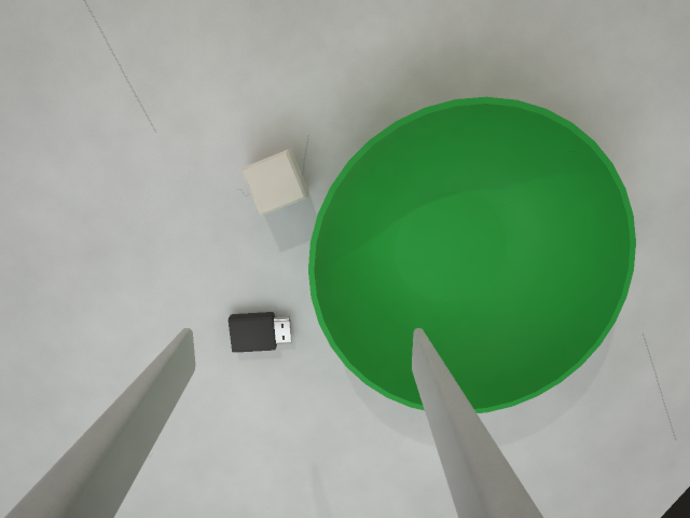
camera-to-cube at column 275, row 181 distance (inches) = 9.7
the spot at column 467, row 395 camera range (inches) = 10.5
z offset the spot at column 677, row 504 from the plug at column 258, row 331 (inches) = 35.2
